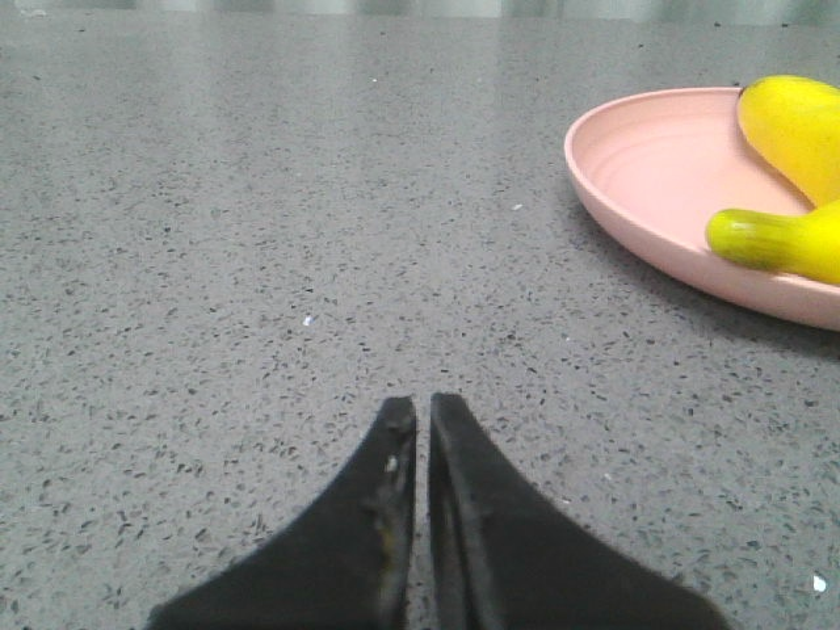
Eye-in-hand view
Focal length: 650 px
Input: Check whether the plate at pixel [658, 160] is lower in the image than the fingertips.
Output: No.
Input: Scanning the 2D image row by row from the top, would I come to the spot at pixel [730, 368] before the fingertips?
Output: Yes.
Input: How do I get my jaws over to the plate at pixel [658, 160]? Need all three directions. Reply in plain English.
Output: To get to the plate: 4.8 in to the right, 0.7 in up and 8.9 in forward.
